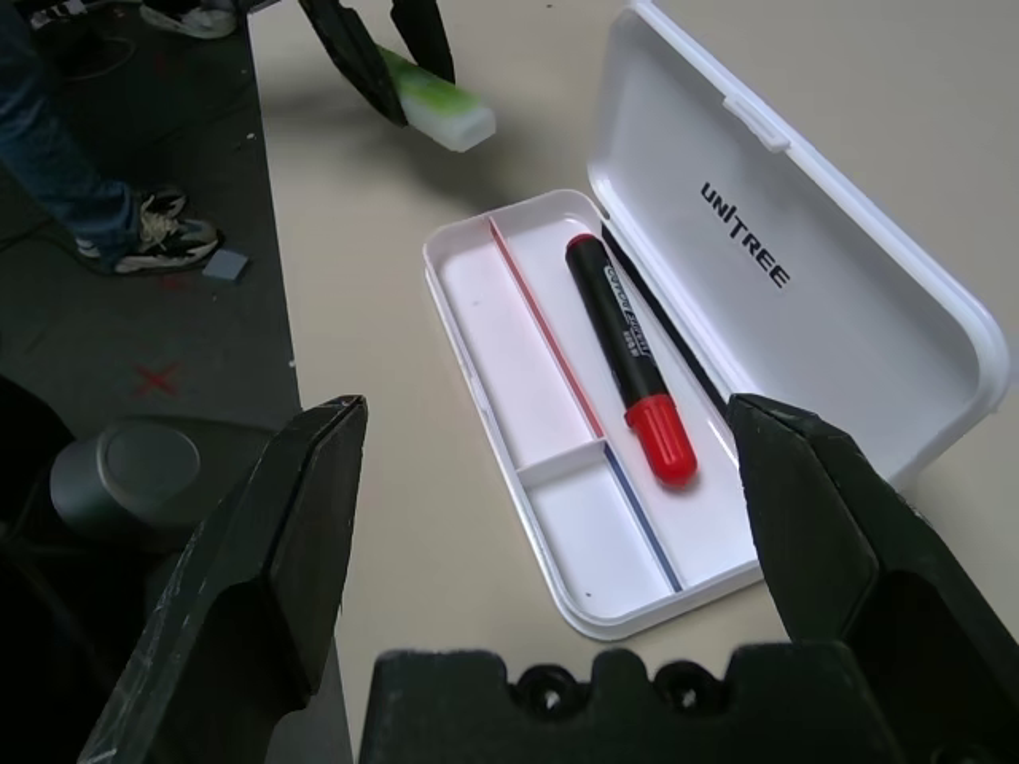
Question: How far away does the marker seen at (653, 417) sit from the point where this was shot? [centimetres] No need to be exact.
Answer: approx. 23 cm

